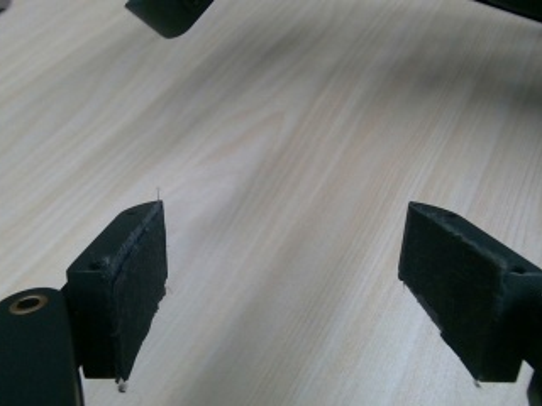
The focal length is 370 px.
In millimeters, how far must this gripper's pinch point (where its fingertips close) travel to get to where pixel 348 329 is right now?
94

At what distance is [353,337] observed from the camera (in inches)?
7.10

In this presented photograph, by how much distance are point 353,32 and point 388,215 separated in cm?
16.9

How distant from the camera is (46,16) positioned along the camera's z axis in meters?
0.297

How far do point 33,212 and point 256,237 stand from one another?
0.129 meters

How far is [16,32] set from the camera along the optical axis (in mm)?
284

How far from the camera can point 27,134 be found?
23.2cm

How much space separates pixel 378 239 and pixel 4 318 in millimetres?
181

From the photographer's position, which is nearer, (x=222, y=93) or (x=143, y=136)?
(x=143, y=136)

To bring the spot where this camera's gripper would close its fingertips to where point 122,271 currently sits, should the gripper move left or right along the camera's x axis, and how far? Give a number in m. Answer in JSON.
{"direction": "left", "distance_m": 0.033}

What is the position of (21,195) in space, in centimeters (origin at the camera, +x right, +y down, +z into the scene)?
(-14.8, -0.5, 20.9)

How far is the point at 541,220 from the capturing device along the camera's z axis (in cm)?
21.9

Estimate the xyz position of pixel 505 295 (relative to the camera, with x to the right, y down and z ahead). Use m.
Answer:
(0.044, 0.017, 0.071)

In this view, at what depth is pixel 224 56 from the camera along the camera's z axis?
281 mm

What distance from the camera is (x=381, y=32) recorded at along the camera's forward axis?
30.3 centimetres

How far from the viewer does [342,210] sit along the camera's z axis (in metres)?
0.216

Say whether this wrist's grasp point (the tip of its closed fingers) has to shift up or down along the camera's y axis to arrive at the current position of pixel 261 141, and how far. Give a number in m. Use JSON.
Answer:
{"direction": "up", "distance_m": 0.048}

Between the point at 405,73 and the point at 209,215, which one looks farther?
the point at 405,73

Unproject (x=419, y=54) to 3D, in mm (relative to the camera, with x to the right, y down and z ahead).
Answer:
(115, -115, 290)

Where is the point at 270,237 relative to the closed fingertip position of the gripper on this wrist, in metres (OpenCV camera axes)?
(-0.005, 0.012, 0.091)

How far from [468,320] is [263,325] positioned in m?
0.116

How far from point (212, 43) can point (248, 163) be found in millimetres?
121

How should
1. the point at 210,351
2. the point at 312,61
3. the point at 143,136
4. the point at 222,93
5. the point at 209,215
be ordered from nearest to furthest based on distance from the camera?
1. the point at 210,351
2. the point at 209,215
3. the point at 143,136
4. the point at 222,93
5. the point at 312,61

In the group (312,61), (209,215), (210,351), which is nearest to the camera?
(210,351)

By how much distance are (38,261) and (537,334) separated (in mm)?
211

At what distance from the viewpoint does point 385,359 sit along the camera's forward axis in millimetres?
176
